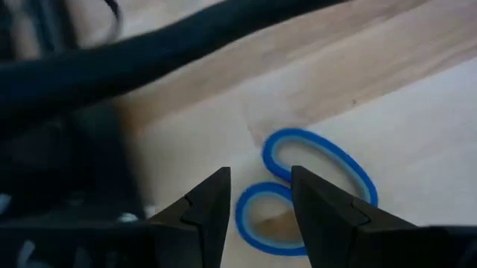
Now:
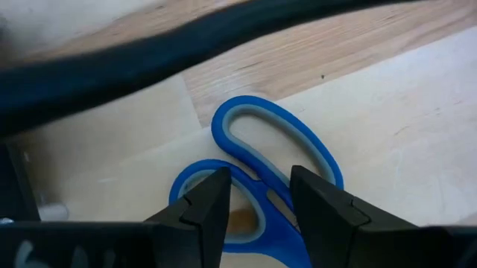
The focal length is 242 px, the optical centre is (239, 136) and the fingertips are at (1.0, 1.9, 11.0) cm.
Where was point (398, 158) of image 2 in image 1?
[425, 170]
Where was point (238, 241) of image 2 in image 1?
[290, 246]
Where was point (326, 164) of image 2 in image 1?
[360, 181]
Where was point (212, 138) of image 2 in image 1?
[263, 164]
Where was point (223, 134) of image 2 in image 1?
[271, 160]
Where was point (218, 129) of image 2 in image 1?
[267, 156]
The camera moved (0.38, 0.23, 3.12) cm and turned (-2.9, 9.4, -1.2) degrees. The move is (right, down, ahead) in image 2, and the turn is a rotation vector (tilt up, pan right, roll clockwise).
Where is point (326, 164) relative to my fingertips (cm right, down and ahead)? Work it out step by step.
Same point in image 1: (360, 181)
Lens distortion: small, but the parallax is too slight for a reliable depth
Depth by eye ~ 11.1 cm
Right of the camera = (x - centre x) * depth / focal length = (326 - 239) * 11.1 / 242 = 4.0 cm
Down from the camera = (y - centre y) * depth / focal length = (164 - 136) * 11.1 / 242 = 1.3 cm
Offset = (right, down, depth) - fingertips = (4.0, 1.3, 11.1) - (1.0, 1.9, 11.0) = (3.0, -0.6, 0.1) cm
Between the fingers? maybe
